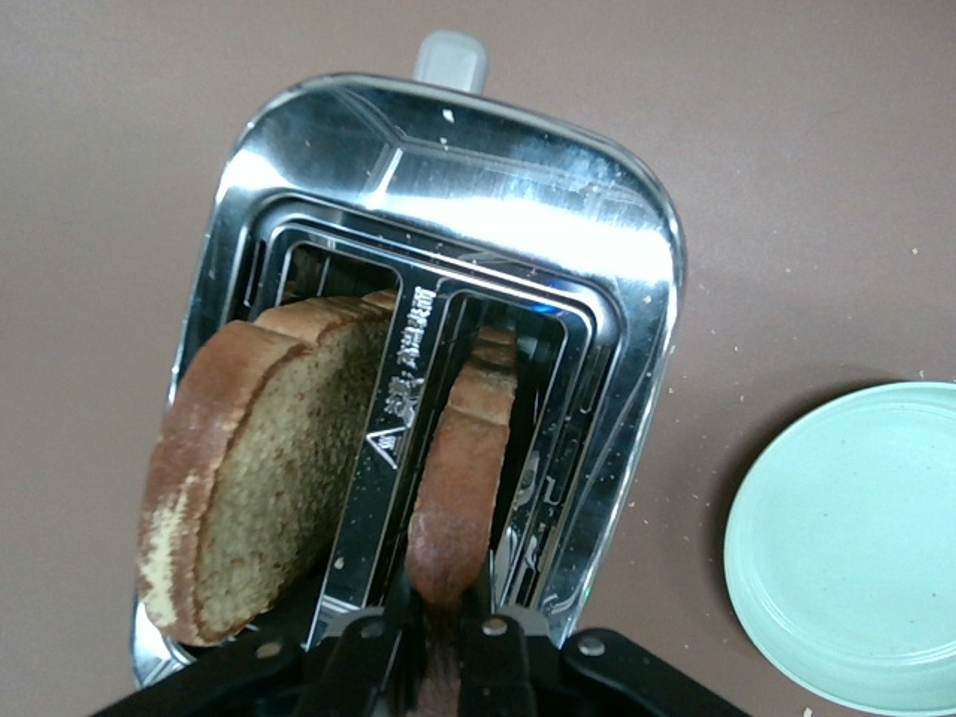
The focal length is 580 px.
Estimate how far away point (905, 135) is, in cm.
31.3
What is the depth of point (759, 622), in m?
0.345
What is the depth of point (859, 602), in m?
0.346
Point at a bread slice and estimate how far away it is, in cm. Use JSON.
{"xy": [257, 447], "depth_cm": 15.4}
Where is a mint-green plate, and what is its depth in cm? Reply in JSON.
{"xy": [841, 544], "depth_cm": 34.2}
